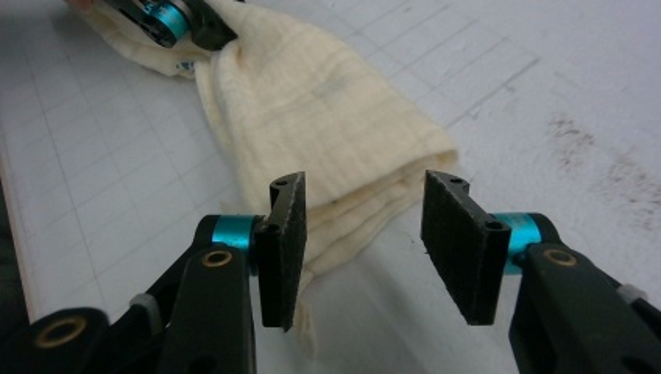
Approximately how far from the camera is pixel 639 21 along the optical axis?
160 mm

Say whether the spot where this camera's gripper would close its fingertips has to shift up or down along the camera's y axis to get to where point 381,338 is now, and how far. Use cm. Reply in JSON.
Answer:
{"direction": "down", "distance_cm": 4.3}

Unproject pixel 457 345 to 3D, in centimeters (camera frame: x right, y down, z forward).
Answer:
(4.0, 5.0, 10.6)

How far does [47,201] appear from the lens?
0.528 ft

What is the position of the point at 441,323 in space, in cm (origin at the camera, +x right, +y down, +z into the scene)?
(3.7, 4.5, 11.0)

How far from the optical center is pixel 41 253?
0.147 metres

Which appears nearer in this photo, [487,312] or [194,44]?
[487,312]

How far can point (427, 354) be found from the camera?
0.106 m

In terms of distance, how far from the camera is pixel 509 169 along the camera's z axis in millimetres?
133

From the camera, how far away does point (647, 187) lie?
121 millimetres

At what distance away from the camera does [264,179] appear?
0.115m

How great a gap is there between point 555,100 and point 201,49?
0.173m

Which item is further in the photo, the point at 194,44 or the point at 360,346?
the point at 194,44

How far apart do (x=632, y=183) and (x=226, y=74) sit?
0.566ft

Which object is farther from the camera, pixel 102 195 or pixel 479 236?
pixel 102 195

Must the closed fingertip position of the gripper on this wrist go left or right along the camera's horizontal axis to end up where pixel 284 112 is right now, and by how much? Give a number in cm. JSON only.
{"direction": "left", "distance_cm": 2.7}

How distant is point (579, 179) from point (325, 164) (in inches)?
3.81

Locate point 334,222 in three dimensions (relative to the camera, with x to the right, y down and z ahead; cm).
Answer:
(0.1, 1.2, 11.1)

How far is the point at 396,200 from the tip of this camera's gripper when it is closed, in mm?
14

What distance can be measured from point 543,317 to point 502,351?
59 millimetres

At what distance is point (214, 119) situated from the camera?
0.163 m

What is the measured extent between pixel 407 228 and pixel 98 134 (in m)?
0.166

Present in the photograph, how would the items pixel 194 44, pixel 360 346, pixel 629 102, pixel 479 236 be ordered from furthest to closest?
pixel 194 44
pixel 629 102
pixel 360 346
pixel 479 236

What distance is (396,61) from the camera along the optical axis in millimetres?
171

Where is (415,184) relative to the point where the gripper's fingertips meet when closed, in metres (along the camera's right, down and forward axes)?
(0.020, -0.007, 0.003)

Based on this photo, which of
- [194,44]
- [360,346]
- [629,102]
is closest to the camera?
[360,346]

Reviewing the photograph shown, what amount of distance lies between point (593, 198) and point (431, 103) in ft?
0.239
